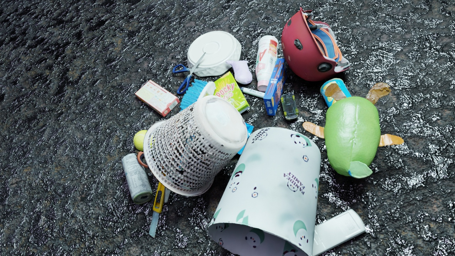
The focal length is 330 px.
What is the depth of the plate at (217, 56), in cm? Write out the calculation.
Opposite edges: (187, 53), (240, 53)
Physical span parallel to the image plane ~ 19.2 cm
Span in the image = 240 - 187 = 53 px
Depth = focal length * physical span / span in the image = 330 * 19.2 / 53 = 119.5 cm
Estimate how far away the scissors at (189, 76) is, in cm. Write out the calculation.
Opposite edges: (205, 52), (178, 94)
Physical span parallel to the image plane ~ 17.2 cm
Span in the image = sqrt((205 - 178)**2 + (94 - 52)**2) = 50 px
Depth = focal length * physical span / span in the image = 330 * 17.2 / 50 = 113.5 cm
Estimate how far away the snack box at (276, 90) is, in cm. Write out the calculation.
Opposite edges: (283, 58), (267, 114)
Physical span parallel to the image plane ~ 17.4 cm
Span in the image = sqrt((283 - 267)**2 + (114 - 58)**2) = 58 px
Depth = focal length * physical span / span in the image = 330 * 17.4 / 58 = 99.0 cm
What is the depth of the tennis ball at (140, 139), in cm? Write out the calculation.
Opposite edges: (143, 129), (139, 150)
Physical span parallel to the image plane ~ 6.6 cm
Span in the image = sqrt((143 - 139)**2 + (150 - 129)**2) = 21 px
Depth = focal length * physical span / span in the image = 330 * 6.6 / 21 = 103.7 cm
